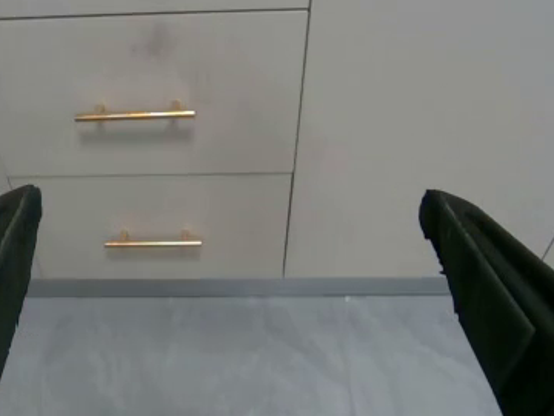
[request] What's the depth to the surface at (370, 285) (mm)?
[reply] Maybe 931 mm.
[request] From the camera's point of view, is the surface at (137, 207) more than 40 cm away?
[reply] Yes.
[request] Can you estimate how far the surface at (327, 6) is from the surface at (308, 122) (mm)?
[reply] Around 153 mm, point to point.
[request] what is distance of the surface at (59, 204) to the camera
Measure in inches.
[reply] Looks like 28.7 in.
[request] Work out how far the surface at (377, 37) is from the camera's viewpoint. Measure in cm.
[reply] The depth is 61.9 cm.
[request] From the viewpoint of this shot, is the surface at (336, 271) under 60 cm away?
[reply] No.
